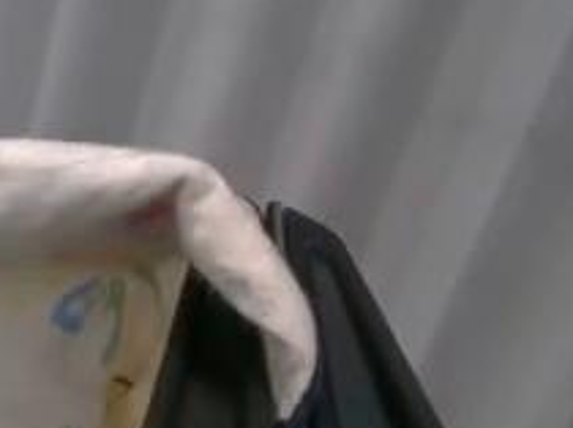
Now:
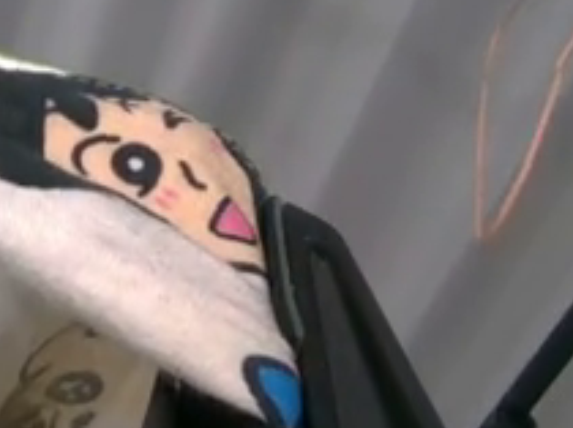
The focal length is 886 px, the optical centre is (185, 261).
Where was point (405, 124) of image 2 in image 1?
[537, 221]
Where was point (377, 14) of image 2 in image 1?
[501, 112]
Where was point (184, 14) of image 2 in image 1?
[297, 121]
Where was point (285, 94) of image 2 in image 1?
[406, 196]
